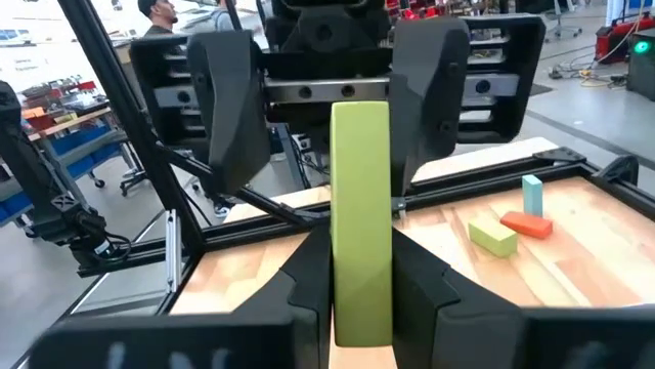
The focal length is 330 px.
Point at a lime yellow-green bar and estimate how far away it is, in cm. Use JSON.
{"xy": [360, 118], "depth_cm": 8.5}
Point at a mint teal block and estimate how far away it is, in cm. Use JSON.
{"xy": [533, 186], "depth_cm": 47.6}
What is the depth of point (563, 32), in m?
5.003
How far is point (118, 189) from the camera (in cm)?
396.1
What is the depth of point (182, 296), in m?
0.560
